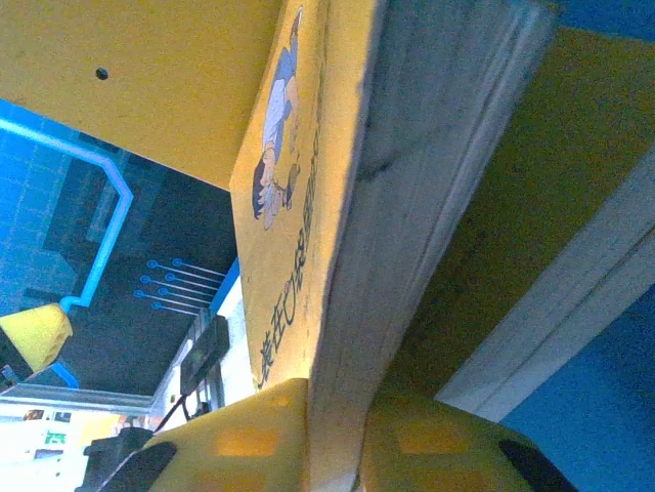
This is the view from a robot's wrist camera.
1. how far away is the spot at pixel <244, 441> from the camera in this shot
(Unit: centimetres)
Approximately 6.5 cm.
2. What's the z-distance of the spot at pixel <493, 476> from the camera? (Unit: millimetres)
The camera is 55 mm from the spot at pixel <493, 476>.
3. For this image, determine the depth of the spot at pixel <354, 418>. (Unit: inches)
It's 3.1 in away.
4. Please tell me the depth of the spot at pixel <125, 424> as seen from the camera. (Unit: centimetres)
The spot at pixel <125, 424> sits about 92.1 cm away.
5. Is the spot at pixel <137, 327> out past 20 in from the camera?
yes
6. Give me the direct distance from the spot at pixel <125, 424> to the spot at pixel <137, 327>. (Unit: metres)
Close to 0.296 m.
